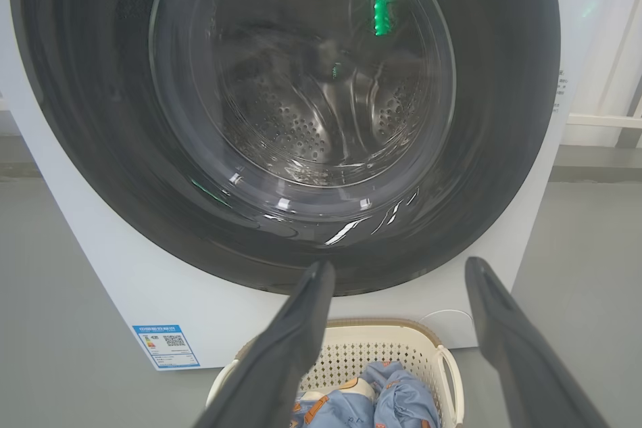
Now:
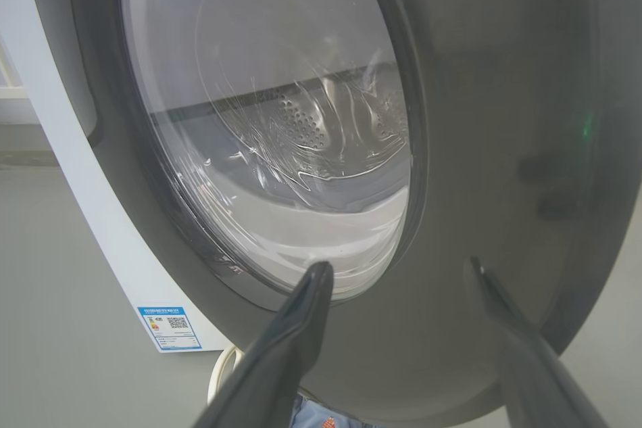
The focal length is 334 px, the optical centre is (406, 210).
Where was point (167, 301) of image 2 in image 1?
[163, 318]
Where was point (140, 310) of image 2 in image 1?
[135, 329]
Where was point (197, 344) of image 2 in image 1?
[195, 362]
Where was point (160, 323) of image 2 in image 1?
[156, 341]
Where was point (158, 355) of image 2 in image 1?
[155, 373]
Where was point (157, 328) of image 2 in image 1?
[154, 346]
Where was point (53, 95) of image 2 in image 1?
[35, 108]
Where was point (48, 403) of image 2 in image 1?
[42, 425]
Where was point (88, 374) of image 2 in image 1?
[83, 394]
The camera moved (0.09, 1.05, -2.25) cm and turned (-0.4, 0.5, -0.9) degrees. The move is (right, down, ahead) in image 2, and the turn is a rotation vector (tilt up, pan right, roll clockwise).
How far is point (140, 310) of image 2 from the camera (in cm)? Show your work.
In image 1: (135, 329)
Lens distortion: too large to triangulate
Estimated depth ≈ 48.7 cm
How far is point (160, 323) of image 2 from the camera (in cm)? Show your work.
In image 1: (156, 341)
Lens distortion: too large to triangulate
Estimated depth ≈ 50.4 cm
